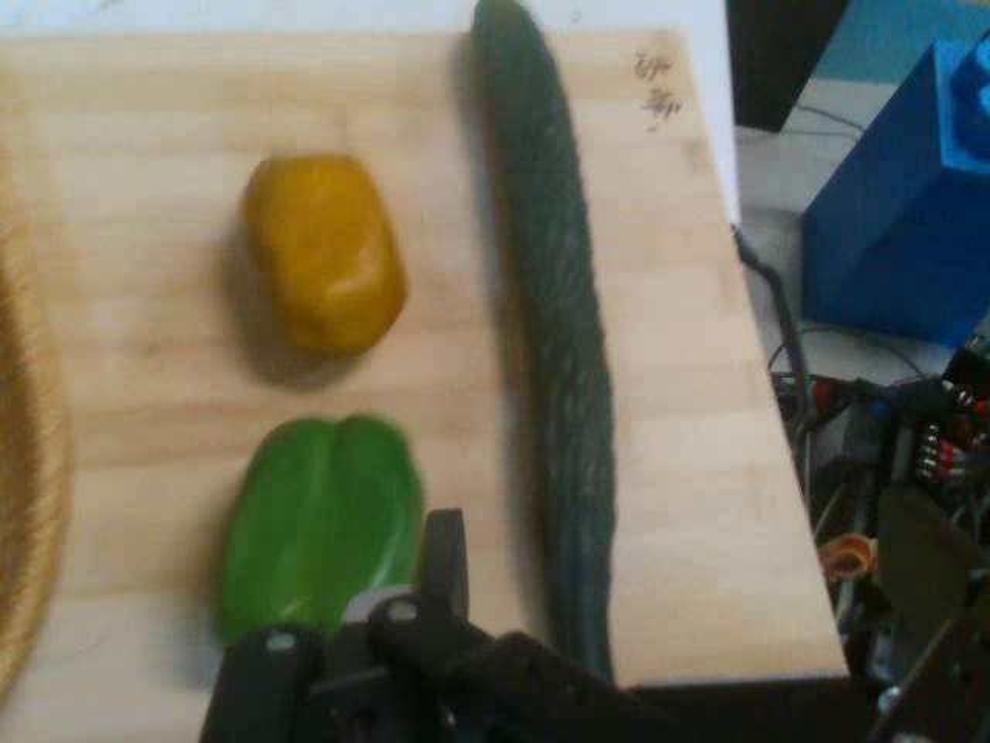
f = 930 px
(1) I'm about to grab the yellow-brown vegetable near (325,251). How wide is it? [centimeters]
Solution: 5.4 centimeters
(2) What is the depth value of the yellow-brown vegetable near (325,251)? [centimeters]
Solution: 35.5 centimeters
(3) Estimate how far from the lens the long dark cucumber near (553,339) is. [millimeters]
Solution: 385 millimeters
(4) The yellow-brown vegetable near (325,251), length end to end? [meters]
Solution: 0.082 meters
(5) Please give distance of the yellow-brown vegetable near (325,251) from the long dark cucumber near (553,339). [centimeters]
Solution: 9.9 centimeters
